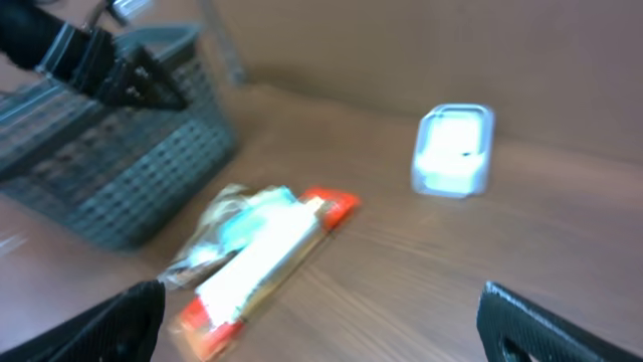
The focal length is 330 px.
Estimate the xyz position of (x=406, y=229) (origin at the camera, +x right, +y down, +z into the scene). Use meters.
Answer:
(0.136, 0.078, 0.506)

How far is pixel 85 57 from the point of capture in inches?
12.09

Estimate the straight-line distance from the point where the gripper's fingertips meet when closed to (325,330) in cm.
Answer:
37.4

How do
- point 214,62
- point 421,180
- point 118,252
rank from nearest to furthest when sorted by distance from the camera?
point 421,180 < point 118,252 < point 214,62

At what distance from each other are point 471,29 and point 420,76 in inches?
5.10

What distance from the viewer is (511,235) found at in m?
0.454

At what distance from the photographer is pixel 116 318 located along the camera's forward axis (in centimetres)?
7.4

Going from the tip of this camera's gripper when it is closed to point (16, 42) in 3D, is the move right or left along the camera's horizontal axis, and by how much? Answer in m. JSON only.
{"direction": "left", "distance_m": 0.269}

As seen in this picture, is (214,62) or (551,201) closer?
(551,201)

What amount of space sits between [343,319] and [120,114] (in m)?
0.458

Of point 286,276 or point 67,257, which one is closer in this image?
point 286,276

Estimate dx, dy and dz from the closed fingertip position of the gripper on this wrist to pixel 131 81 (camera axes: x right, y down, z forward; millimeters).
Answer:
(-185, -131, 224)

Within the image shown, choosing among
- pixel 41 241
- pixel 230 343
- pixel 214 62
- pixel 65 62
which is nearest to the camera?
pixel 65 62

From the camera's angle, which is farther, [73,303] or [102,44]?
[73,303]

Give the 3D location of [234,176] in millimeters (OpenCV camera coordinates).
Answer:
(-183, -7, 711)

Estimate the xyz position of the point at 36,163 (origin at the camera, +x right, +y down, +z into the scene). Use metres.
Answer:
(-0.386, -0.022, 0.441)

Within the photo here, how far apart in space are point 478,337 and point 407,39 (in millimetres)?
477

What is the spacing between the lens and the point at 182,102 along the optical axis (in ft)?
1.214

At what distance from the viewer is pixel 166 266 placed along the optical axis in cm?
58.1

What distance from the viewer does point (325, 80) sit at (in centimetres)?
79.9

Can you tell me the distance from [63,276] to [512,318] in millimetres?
796

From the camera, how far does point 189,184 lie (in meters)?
0.676

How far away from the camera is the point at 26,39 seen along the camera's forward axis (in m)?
0.291

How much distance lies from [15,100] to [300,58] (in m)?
0.564

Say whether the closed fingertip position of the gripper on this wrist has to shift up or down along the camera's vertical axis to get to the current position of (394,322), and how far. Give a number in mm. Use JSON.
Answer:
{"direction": "down", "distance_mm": 147}

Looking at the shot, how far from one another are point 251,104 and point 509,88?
0.646 m

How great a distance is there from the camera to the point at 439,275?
0.442 metres
